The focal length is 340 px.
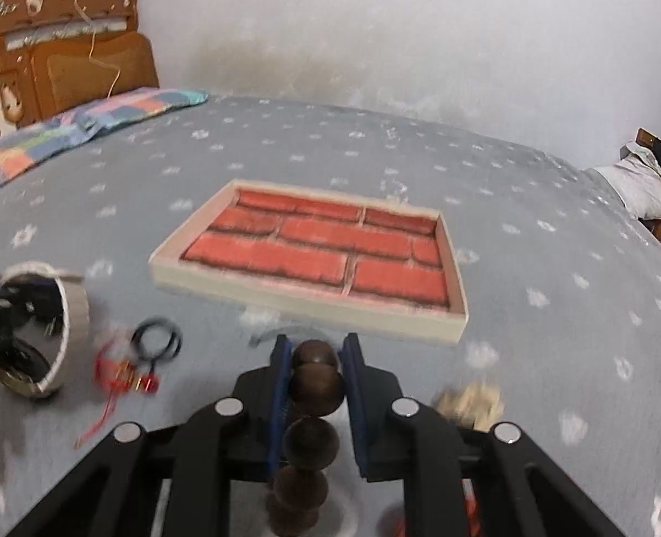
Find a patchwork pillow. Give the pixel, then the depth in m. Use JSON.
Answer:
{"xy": [38, 152], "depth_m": 0.600}

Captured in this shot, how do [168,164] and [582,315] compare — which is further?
[168,164]

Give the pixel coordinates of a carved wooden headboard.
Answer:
(38,53)

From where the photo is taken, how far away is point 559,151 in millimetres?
1286

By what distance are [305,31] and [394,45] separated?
392 mm

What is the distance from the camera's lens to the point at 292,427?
0.362ft

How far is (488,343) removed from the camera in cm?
31.9

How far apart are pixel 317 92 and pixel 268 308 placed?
1335 millimetres

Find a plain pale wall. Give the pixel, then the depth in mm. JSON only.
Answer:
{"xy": [396, 14], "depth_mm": 1116}

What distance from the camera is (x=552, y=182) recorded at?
894 millimetres

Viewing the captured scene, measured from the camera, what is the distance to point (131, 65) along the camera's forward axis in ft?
3.88

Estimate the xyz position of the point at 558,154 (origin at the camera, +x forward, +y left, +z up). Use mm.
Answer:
(1296, -1109, 529)

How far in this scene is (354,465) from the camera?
20.5 cm

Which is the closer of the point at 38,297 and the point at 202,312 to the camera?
the point at 38,297

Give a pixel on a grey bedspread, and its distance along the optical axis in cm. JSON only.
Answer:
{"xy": [561, 245], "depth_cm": 53.7}

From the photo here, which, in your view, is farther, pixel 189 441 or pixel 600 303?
pixel 600 303

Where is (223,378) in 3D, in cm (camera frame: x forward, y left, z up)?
(25.8, 8.6, -9.0)

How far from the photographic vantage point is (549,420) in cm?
23.8

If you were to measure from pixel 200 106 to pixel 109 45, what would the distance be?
60.1 centimetres

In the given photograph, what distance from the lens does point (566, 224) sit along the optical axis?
627 millimetres

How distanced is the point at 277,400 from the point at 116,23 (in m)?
1.93
